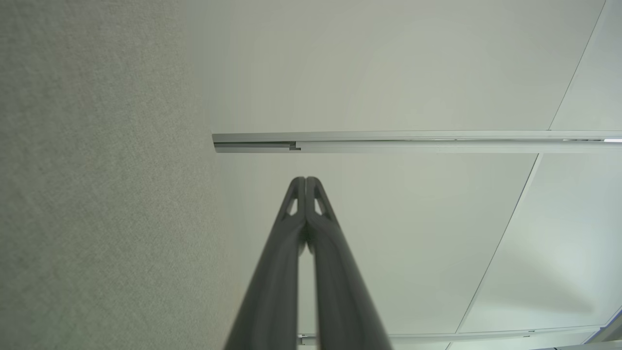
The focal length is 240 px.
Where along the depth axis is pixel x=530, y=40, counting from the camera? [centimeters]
56 cm

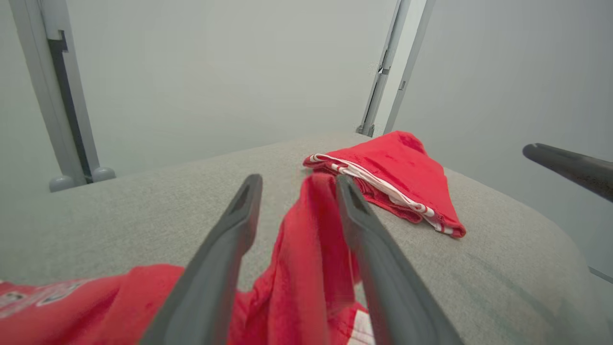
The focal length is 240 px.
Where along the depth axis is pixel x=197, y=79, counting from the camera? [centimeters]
54 cm

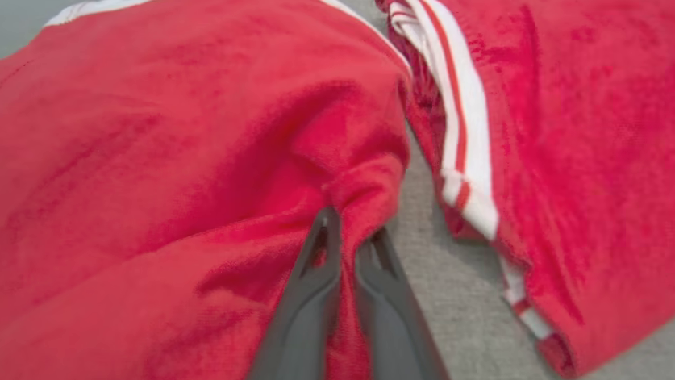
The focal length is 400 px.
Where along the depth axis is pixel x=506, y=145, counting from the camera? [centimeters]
13 cm

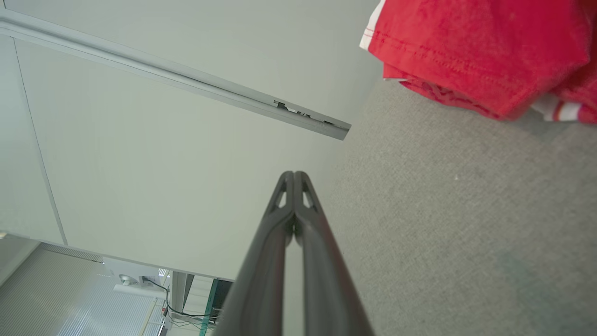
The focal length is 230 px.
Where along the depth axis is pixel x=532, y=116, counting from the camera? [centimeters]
13 cm

